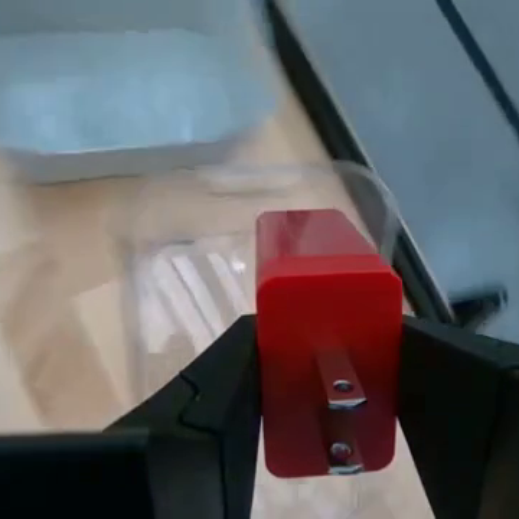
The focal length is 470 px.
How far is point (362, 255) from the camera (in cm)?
9.9
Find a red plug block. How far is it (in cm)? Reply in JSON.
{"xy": [330, 287], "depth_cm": 8.8}
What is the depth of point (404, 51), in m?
1.53
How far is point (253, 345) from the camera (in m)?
0.09
